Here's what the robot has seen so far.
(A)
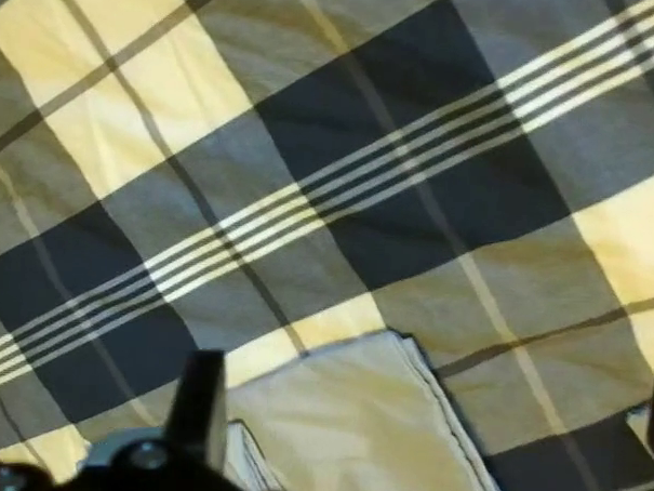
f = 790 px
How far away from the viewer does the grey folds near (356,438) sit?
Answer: ~64.2 cm.
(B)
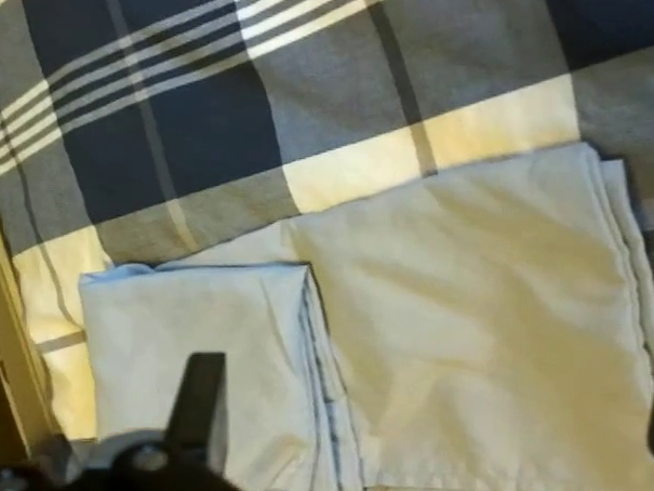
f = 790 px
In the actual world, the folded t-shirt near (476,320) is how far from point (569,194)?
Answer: ~8.4 cm.
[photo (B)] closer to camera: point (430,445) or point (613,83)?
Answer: Point (613,83).
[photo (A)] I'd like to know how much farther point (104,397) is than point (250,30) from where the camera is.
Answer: ~12.7 cm.
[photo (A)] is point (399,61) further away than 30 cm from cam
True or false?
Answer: True.
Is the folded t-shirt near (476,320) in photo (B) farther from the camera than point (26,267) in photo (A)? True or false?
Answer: False.
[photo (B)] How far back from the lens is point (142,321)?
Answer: ~47.2 cm.
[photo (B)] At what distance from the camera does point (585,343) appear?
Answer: ~35.6 cm.
